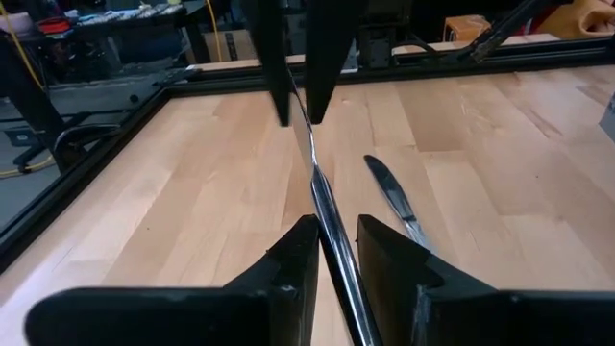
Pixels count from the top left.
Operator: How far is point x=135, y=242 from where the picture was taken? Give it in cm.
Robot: 27.8 centimetres.
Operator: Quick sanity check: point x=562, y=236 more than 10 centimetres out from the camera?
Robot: Yes.
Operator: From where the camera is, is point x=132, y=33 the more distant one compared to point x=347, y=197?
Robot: Yes.
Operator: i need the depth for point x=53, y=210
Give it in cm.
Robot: 31.7 centimetres.
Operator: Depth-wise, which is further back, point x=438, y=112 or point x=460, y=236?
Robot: Point x=438, y=112.
